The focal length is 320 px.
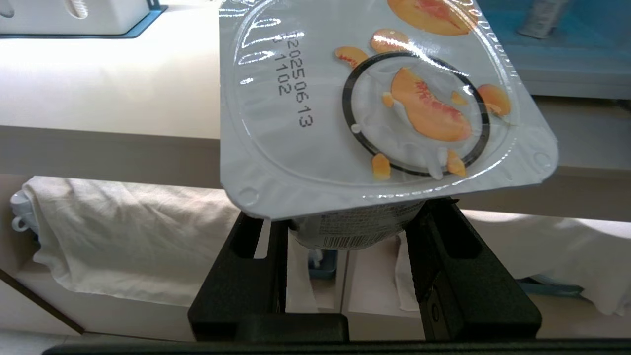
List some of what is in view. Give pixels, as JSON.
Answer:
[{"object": "peach-lidded yogurt cup", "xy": [385, 98]}]

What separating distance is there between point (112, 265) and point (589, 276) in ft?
3.599

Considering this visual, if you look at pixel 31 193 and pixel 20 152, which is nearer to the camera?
pixel 20 152

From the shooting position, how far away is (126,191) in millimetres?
761

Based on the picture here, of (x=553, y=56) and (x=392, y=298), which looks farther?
(x=392, y=298)

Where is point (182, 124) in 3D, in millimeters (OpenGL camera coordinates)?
(-172, 69, -417)

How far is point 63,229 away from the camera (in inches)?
30.55

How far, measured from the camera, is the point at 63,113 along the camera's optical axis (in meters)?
0.436

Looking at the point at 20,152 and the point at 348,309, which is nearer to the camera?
the point at 20,152

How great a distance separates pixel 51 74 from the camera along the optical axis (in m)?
0.518

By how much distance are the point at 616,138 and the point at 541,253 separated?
343mm

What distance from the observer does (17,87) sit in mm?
485

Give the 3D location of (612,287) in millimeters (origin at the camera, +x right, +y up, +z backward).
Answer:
(605, -225, -646)

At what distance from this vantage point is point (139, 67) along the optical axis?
0.532 meters

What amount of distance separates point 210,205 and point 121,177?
0.270 meters

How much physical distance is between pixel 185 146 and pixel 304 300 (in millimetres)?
485

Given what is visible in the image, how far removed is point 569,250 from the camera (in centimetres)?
63.0

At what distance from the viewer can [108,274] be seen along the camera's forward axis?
2.618 ft
